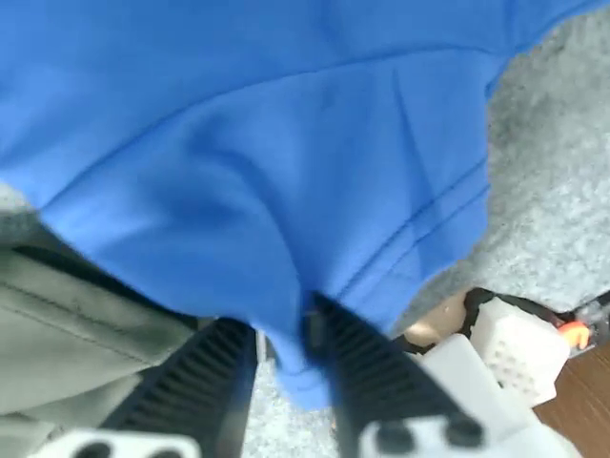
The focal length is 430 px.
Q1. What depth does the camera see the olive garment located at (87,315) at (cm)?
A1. about 12.2 cm

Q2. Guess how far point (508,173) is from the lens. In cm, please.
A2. about 17.8 cm

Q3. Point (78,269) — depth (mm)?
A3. about 130 mm

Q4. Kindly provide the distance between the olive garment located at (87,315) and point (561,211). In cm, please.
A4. about 19.2 cm

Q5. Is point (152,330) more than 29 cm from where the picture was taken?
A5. no

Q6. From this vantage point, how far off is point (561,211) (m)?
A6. about 0.193 m

